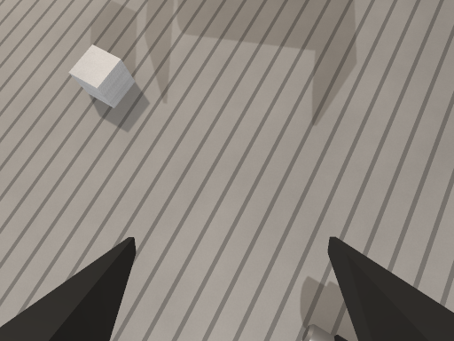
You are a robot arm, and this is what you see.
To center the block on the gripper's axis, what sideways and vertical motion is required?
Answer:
8.0 centimeters left, 6.6 centimeters up
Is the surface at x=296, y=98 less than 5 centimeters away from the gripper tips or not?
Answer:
no
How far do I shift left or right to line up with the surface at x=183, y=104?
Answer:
3.1 centimeters left
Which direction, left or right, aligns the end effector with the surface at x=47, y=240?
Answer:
left
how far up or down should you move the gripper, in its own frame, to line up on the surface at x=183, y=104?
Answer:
4.6 centimeters up
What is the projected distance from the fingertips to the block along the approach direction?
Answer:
8.7 centimeters
